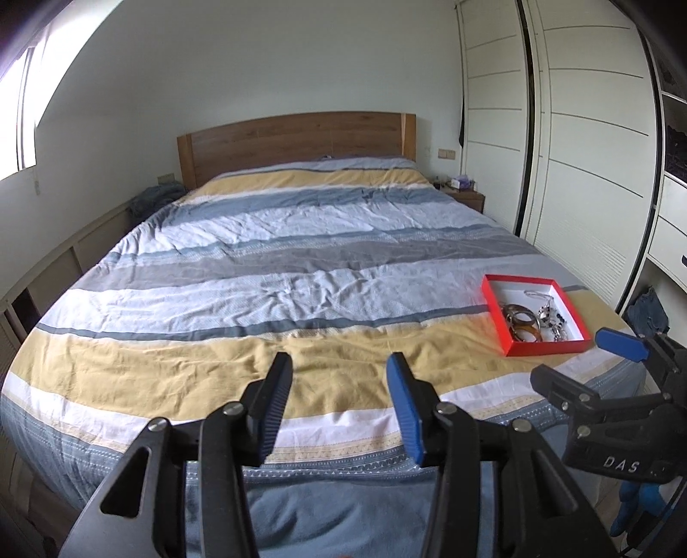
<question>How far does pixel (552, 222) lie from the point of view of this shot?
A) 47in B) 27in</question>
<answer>A</answer>
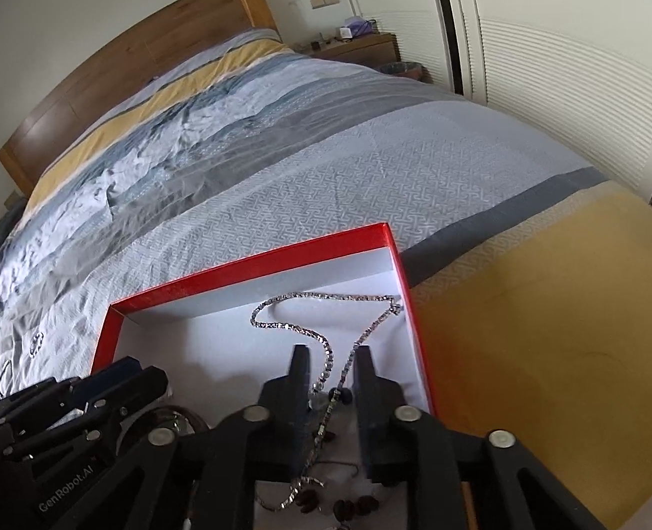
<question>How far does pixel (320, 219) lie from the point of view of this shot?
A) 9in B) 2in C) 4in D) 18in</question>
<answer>A</answer>
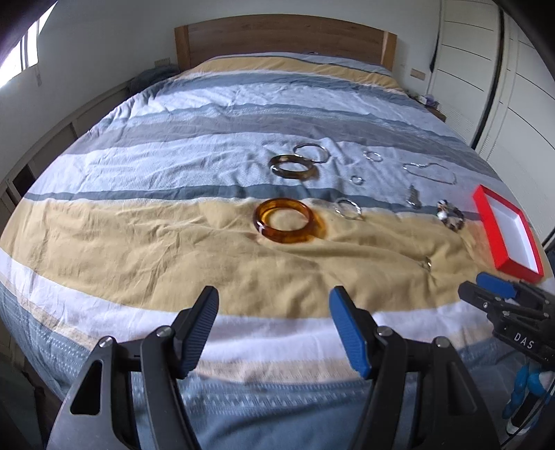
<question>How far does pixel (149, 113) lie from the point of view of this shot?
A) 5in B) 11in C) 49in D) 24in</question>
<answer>D</answer>
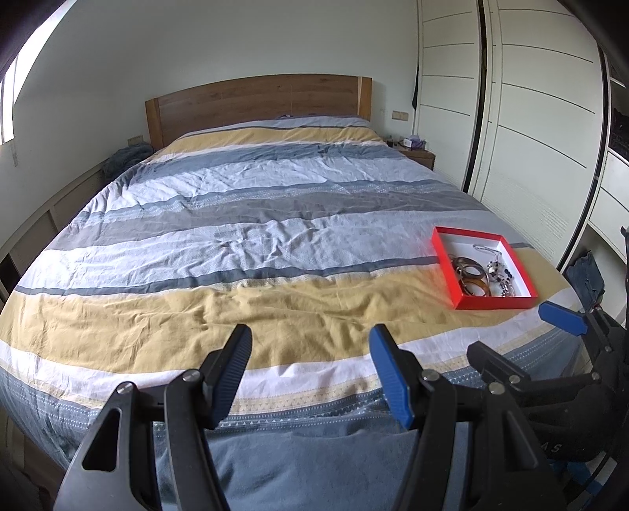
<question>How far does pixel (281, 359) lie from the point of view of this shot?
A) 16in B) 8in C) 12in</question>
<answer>C</answer>
